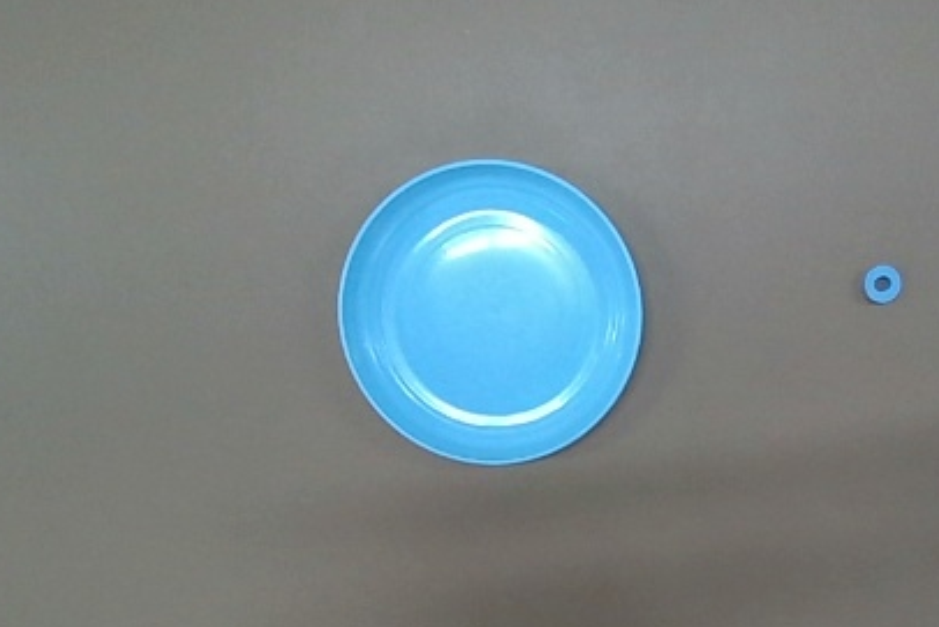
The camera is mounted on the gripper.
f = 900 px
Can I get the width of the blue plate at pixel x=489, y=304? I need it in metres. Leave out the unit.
0.197
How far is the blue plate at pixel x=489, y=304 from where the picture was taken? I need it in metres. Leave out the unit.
0.600
